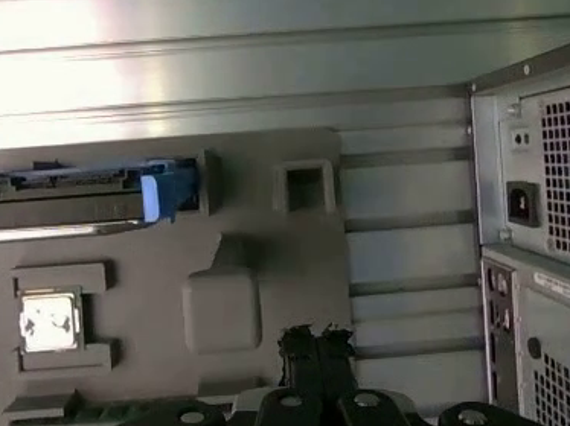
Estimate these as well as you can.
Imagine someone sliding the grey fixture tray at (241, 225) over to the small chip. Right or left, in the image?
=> Left
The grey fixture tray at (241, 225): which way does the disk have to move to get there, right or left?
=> Right
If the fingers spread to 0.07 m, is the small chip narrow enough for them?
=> Yes
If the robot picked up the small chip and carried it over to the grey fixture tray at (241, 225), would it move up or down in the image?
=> Up
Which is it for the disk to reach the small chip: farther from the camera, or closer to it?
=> Farther
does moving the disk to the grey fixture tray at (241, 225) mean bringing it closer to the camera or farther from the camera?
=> Farther
